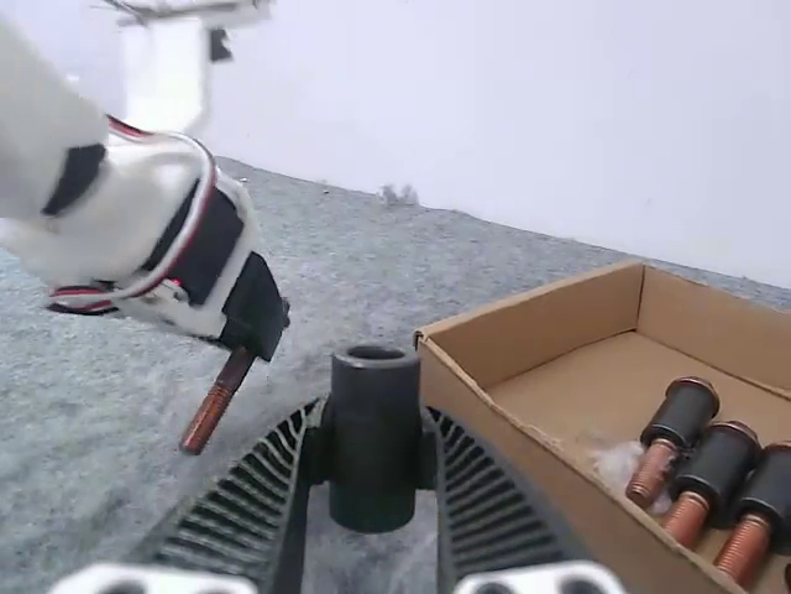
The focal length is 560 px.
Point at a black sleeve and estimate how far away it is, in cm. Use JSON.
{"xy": [372, 452], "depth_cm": 11.5}
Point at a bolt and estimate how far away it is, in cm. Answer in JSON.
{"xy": [219, 401], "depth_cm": 21.7}
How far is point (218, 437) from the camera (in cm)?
23.6
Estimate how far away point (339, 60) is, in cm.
58.7
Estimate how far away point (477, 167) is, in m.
0.535
